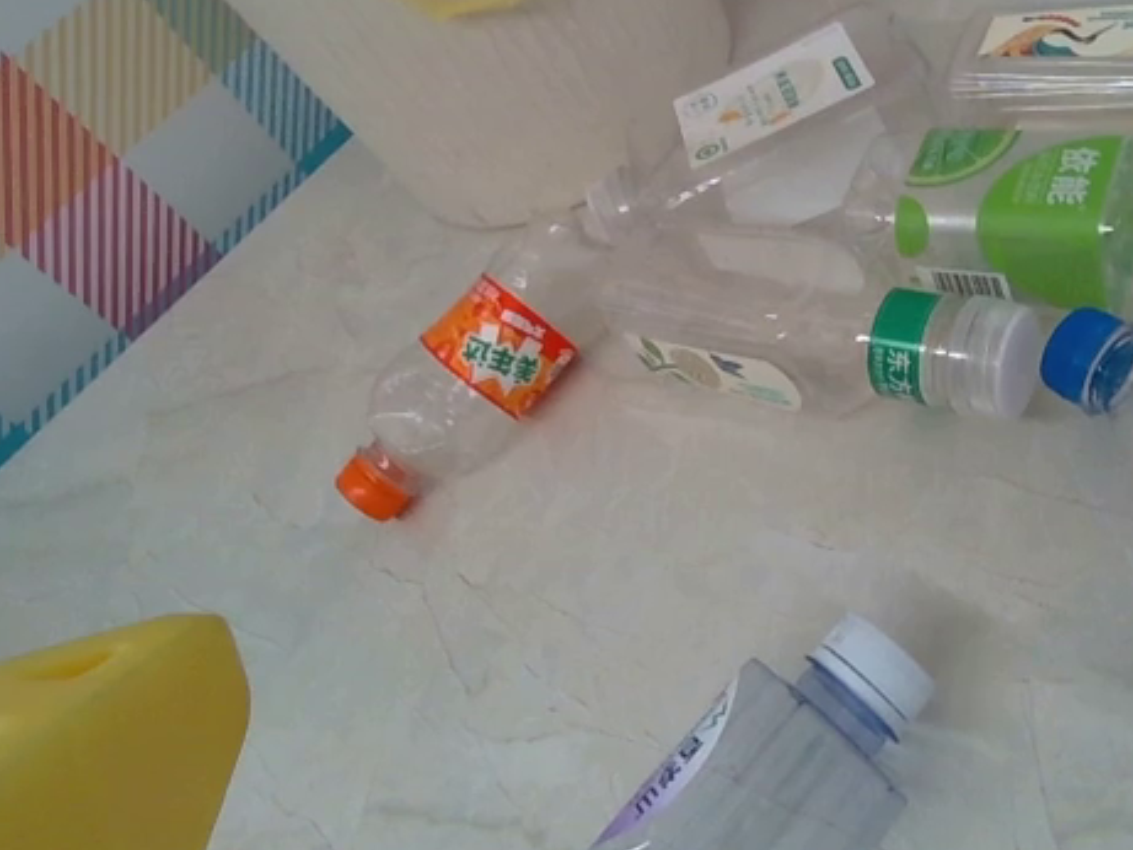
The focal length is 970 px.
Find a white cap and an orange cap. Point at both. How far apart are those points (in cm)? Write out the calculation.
White cap: at (856, 654), depth ≈ 26.2 cm
Orange cap: at (364, 487), depth ≈ 41.1 cm
Gap across the image ≈ 18.7 cm
Depth gap = 41.1 − 26.2 = 14.9 cm
Total distance = √(gap across the image² + depth gap²) = √(18.7² + 14.9²) = 23.9 cm
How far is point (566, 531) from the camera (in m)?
0.385
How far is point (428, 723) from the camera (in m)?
0.352
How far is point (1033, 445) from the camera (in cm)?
32.8
